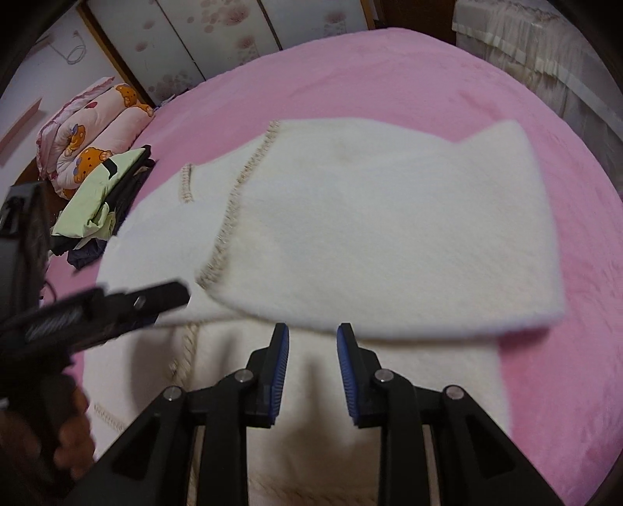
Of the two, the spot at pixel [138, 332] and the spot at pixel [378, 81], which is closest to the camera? From the camera's viewpoint, the closer of the spot at pixel [138, 332] and the spot at pixel [378, 81] is the spot at pixel [138, 332].
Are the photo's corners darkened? Yes, there is dark shading at the corners of the photo.
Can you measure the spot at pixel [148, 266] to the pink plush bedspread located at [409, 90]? The spot at pixel [148, 266] and the pink plush bedspread located at [409, 90] sit about 0.481 metres from each other.
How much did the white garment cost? I can't tell the garment's price from the photo.
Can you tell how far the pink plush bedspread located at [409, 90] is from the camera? The range from the camera to the pink plush bedspread located at [409, 90] is 0.298 metres.
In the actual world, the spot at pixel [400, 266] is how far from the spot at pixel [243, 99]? From the spot at pixel [400, 266] to the spot at pixel [243, 99] it is 0.616 metres.
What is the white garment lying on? A pink plush bedspread
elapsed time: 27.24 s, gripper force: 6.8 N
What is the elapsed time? The elapsed time is 27.24 s.
